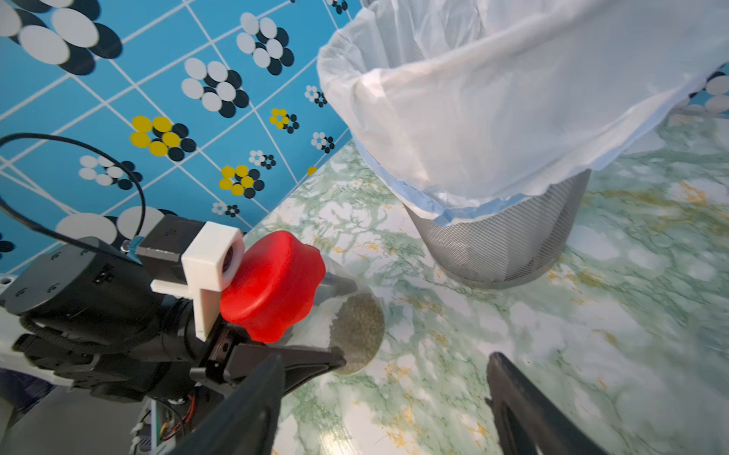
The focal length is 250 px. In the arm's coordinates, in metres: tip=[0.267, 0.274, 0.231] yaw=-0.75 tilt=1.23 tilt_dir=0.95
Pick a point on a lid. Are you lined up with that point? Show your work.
Lid: at (267, 299)
Spot straight below the gripper: (457, 435)
Gap right in the picture: about -0.083 m
Gap up in the picture: about 0.048 m
Picture right, in the arm's axes = (cos(yaw), sin(yaw)) = (cos(-0.75), sin(-0.75)) = (0.732, -0.682)
Picture up, in the arm's axes = (-sin(yaw), cos(yaw)) = (0.682, 0.732)
Move = gap right * picture right + gap up * picture up = -0.083 * (0.732, -0.682) + 0.048 * (0.682, 0.732) = (-0.028, 0.092) m
Target = tip + move = (0.267, 0.274) + (-0.028, 0.092) = (0.239, 0.366) m
Distance to move = sqrt((-0.028)^2 + 0.092^2) = 0.096 m
Lined up (within 0.02 m)? 0.096 >= 0.02, so no
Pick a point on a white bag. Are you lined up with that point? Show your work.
White bag: at (487, 97)
Spot straight below the gripper: (457, 435)
Gap right in the picture: about 0.066 m
Gap up in the picture: about 0.101 m
Picture right, in the arm's axes = (cos(yaw), sin(yaw)) = (cos(-0.75), sin(-0.75)) = (0.732, -0.682)
Picture up, in the arm's axes = (-sin(yaw), cos(yaw)) = (0.682, 0.732)
Move = gap right * picture right + gap up * picture up = 0.066 * (0.732, -0.682) + 0.101 * (0.682, 0.732) = (0.117, 0.029) m
Target = tip + move = (0.267, 0.274) + (0.117, 0.029) = (0.384, 0.303) m
Distance to move = sqrt(0.117^2 + 0.029^2) = 0.121 m
Lined up (within 0.02 m)? 0.121 >= 0.02, so no
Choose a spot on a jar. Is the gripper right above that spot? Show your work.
Jar: at (292, 297)
Spot straight below the gripper: (457, 435)
Gap right in the picture: about -0.075 m
Gap up in the picture: about 0.054 m
Picture right, in the arm's axes = (cos(yaw), sin(yaw)) = (cos(-0.75), sin(-0.75)) = (0.732, -0.682)
Picture up, in the arm's axes = (-sin(yaw), cos(yaw)) = (0.682, 0.732)
Move = gap right * picture right + gap up * picture up = -0.075 * (0.732, -0.682) + 0.054 * (0.682, 0.732) = (-0.018, 0.091) m
Target = tip + move = (0.267, 0.274) + (-0.018, 0.091) = (0.249, 0.365) m
Distance to move = sqrt((-0.018)^2 + 0.091^2) = 0.093 m
Lined up (within 0.02 m)? 0.093 >= 0.02, so no
